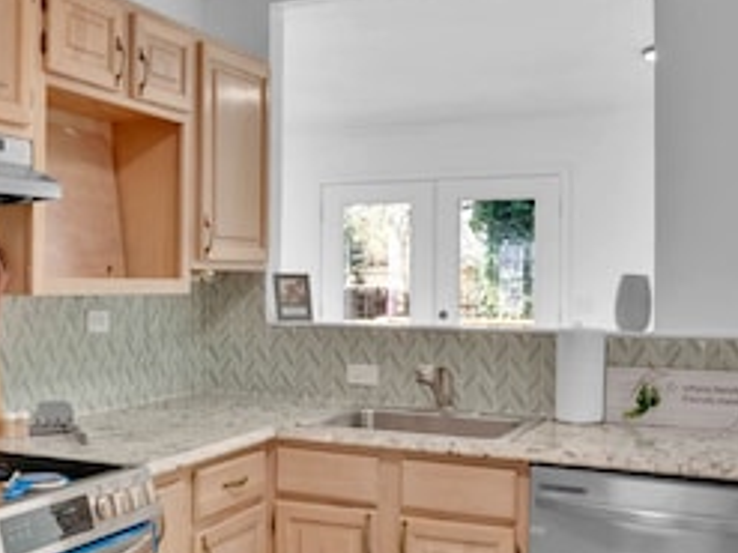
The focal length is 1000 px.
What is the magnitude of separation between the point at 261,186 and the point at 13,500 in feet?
6.24

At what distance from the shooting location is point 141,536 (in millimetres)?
2316

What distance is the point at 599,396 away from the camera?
3330 millimetres

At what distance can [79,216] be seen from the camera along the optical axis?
3048 millimetres

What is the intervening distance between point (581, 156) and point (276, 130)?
178 inches

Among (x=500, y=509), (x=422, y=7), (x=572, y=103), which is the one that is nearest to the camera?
(x=500, y=509)

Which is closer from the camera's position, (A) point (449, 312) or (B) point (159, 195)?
(B) point (159, 195)

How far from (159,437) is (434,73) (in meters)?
4.08

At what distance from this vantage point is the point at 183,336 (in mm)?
3793

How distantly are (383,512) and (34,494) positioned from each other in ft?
3.90

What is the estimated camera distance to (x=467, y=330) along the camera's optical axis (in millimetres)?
3498

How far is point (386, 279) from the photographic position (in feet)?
28.1

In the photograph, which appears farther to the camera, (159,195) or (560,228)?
(560,228)

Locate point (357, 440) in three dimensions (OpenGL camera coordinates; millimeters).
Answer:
(-45, -482, -2956)

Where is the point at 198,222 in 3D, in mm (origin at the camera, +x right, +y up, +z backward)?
(-566, 178, -3236)

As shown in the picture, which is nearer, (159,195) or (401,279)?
(159,195)

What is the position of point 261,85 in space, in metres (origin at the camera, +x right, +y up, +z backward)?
(-0.41, 0.71, -3.67)

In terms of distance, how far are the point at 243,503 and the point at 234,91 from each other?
1429 mm

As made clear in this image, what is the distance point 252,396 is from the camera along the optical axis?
377 centimetres

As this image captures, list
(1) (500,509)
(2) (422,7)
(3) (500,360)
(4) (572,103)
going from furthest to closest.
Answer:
(4) (572,103) > (2) (422,7) > (3) (500,360) > (1) (500,509)

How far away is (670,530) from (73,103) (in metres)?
2.01

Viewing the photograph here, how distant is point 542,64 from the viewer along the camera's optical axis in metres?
6.22

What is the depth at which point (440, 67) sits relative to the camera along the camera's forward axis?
20.3 ft
